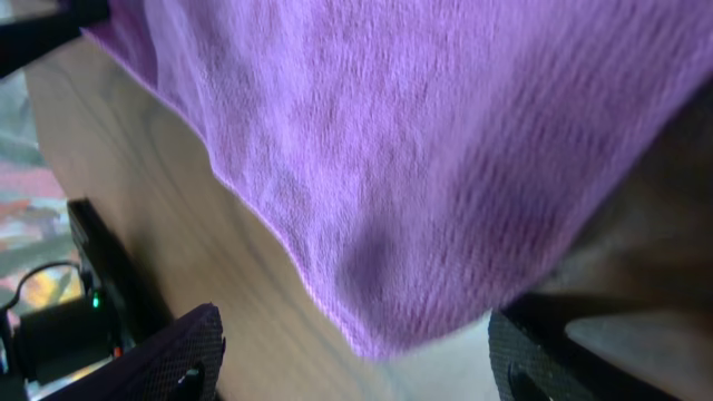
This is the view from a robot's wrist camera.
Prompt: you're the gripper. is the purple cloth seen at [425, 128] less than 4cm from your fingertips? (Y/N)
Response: N

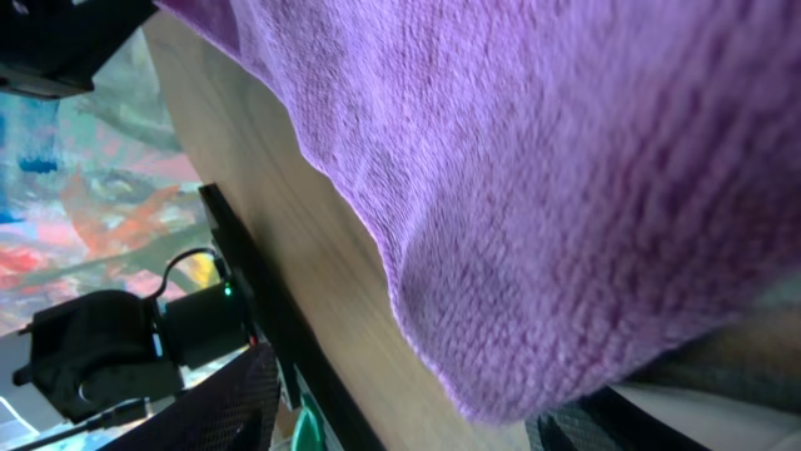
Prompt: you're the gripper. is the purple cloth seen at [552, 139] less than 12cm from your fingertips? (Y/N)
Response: Y

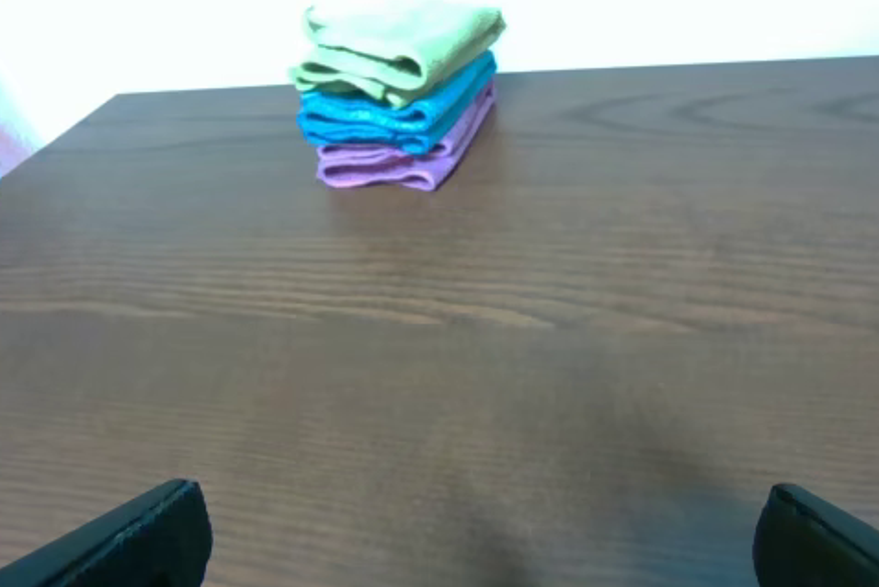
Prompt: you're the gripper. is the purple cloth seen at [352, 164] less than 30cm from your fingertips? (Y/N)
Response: N

